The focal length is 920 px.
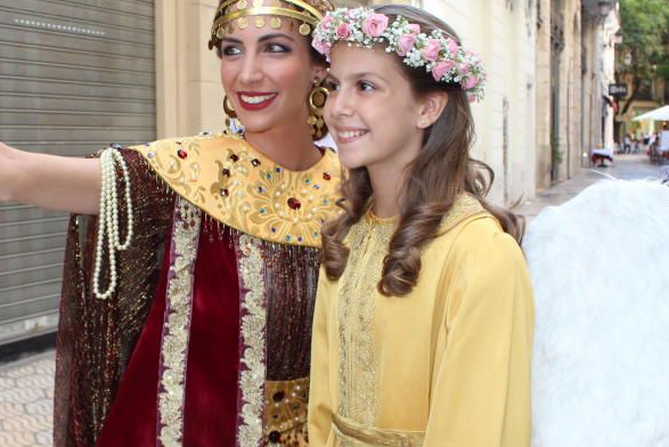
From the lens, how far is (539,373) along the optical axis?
1.56m

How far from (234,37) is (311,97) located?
226mm

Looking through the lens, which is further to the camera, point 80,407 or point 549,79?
point 549,79

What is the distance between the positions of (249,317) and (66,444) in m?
0.55

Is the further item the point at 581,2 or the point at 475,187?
the point at 581,2

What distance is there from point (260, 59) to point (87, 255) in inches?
22.4

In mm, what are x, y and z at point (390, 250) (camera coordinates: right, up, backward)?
(97, -47, -1620)

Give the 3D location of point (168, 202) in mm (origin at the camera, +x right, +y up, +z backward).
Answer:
(-360, 46, -1974)

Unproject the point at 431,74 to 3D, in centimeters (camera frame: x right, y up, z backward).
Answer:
(17, 26, -166)

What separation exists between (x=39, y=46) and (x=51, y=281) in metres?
1.65

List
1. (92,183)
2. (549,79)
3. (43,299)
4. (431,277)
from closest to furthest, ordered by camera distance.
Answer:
(431,277) → (92,183) → (43,299) → (549,79)

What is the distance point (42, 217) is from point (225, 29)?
4.72 m

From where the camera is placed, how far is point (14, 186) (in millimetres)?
1710

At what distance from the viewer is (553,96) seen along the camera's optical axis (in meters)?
29.3

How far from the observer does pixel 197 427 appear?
1920 millimetres

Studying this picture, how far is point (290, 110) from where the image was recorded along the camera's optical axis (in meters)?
2.04

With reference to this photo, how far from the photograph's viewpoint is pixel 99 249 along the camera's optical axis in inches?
75.7

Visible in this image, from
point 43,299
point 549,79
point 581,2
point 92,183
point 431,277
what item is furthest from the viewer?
point 581,2

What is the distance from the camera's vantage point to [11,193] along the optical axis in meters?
1.72

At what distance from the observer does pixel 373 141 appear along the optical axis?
1.65 meters

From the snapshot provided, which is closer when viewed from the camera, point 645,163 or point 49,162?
point 49,162

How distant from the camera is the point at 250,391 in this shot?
1.94 meters

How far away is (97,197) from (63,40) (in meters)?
4.96
